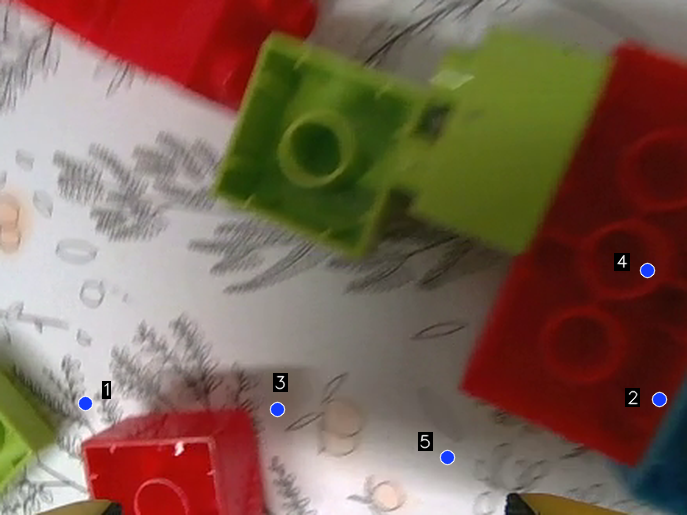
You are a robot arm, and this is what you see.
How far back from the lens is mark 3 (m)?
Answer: ~0.140 m
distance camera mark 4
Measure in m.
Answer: ~0.105 m
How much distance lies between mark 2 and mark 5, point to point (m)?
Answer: ~0.047 m
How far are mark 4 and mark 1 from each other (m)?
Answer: ~0.130 m
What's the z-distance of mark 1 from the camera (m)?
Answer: ~0.150 m
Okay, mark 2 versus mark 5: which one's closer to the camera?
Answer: mark 2
